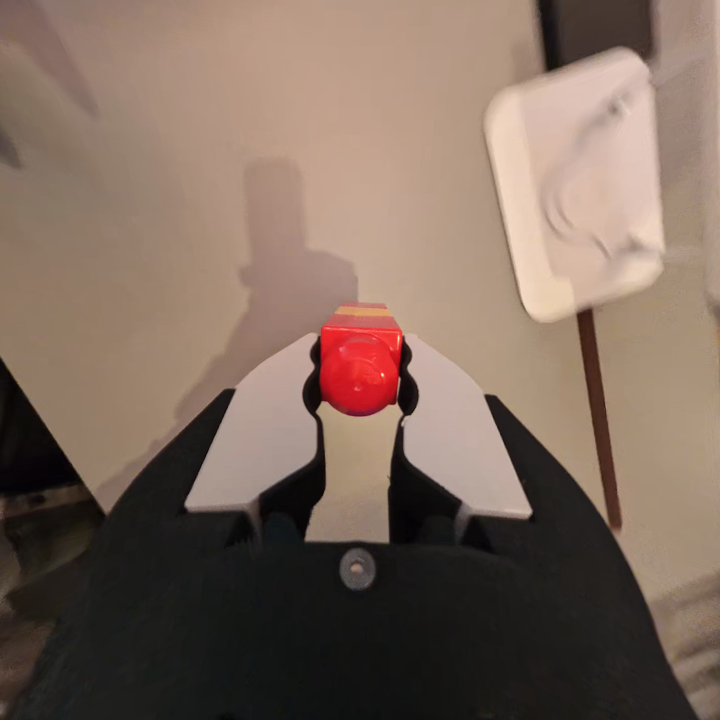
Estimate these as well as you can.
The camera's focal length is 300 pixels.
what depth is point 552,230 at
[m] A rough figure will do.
~0.32m
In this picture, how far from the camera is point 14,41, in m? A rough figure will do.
~0.24m
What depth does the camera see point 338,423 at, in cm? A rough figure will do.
~35cm
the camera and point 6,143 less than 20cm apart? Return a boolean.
False
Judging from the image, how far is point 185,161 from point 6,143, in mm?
~142mm
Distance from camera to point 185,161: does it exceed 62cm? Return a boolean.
False
